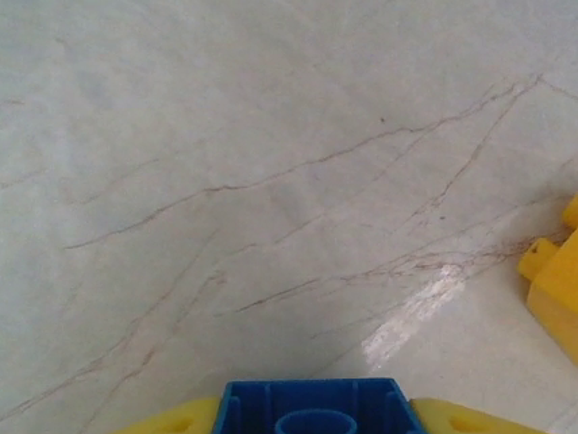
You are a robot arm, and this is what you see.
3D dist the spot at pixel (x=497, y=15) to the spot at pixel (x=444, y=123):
2.7 cm
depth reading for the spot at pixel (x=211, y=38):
10.2 cm
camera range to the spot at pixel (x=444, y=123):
11.3 cm
